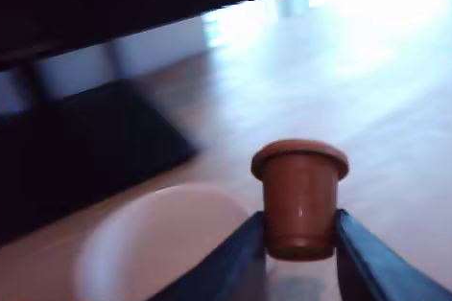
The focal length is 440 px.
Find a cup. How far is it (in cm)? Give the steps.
Location: (300, 172)
Endpoints: (299, 140), (299, 260)
Size in pixels = 260 - 140 = 120 px
Real size ~ 3.2 cm
Depth = focal length * real size / size in pixels = 440 * 3.2 / 120 = 11.7 cm
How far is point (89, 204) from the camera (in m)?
0.339
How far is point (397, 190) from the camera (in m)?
0.333
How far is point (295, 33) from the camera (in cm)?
62.0
